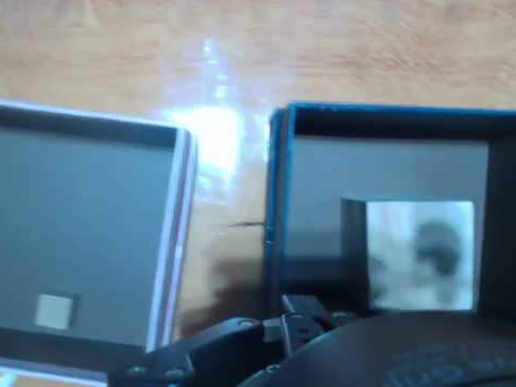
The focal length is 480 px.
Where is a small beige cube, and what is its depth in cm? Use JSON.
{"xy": [56, 312], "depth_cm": 30.8}
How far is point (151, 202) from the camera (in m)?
0.33
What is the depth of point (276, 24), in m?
0.34
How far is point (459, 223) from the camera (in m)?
0.27
